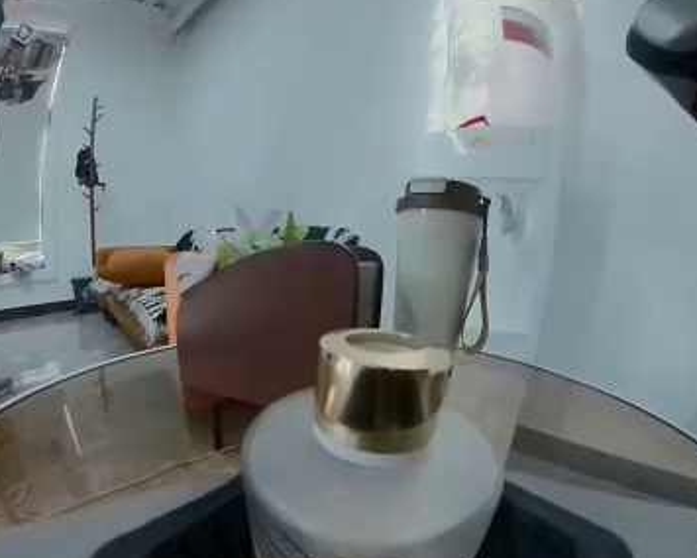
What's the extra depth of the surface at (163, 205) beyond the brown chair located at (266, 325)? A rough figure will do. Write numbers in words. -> Ninety-two inches
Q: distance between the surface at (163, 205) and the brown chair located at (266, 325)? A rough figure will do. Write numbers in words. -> One hundred sixteen inches
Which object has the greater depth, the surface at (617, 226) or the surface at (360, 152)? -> The surface at (360, 152)
